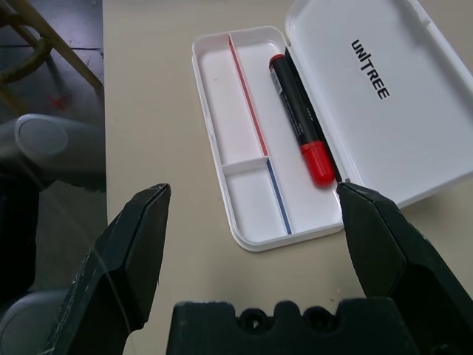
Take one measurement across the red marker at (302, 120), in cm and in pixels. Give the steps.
Actual size ≈ 1.7 cm
Edges: (291, 125), (311, 117)
Size in the image = √((311 - 291)² + (125 - 117)²) = 22 px
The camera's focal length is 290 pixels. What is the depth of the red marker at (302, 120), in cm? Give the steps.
Depth = focal length × actual size / size in the image = 290 × 1.7 / 22 = 22.4 cm
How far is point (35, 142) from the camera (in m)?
0.374
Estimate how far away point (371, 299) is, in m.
0.061
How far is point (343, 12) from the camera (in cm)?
22.4
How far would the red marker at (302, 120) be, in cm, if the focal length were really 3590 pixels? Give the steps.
Depth = focal length × actual size / size in the image = 3590 × 1.7 / 22 = 277.4 cm
